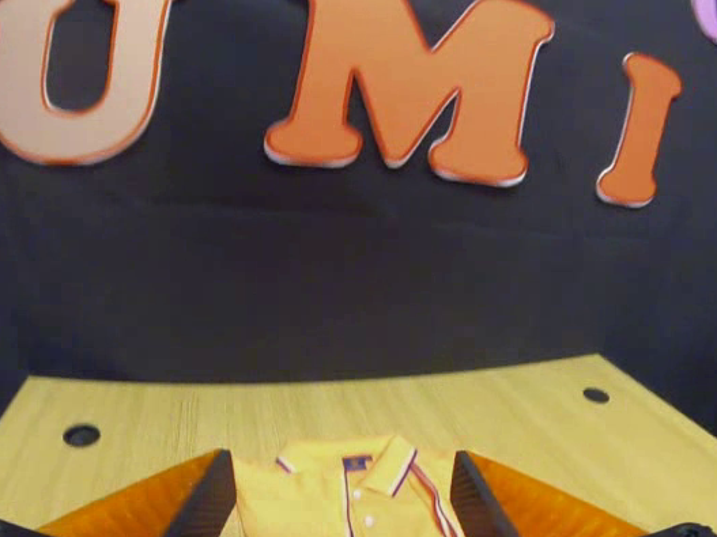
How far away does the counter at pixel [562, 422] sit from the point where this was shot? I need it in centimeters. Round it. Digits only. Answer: 58
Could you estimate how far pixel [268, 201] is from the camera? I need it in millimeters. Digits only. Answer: 555
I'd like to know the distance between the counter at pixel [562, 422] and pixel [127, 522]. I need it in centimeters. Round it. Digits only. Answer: 65
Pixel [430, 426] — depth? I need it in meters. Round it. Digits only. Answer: 0.57
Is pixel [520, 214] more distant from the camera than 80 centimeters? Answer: no
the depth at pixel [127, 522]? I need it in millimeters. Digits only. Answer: 86
